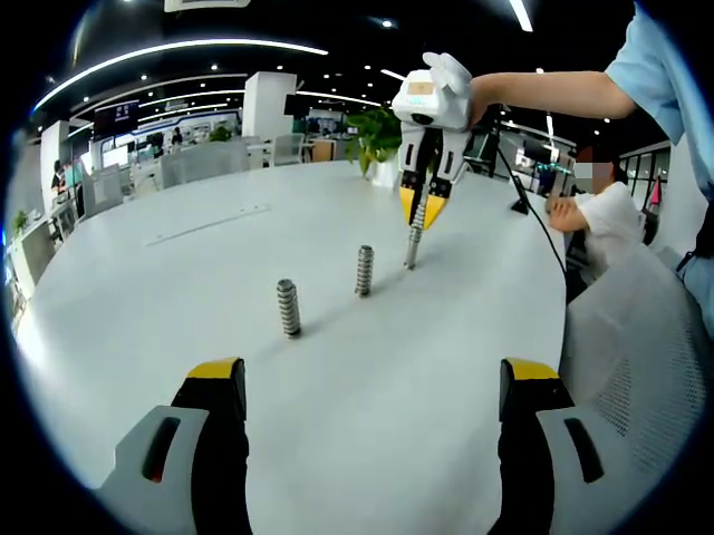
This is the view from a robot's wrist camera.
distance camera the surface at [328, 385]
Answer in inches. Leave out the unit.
6.5
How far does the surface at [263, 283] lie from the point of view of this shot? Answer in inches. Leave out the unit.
10.5
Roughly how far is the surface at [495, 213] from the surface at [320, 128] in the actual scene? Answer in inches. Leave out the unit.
236.4
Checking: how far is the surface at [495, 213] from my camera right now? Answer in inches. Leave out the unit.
25.5
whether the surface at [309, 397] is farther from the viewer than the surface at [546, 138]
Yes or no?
No.
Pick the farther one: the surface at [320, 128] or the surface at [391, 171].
surface at [320, 128]
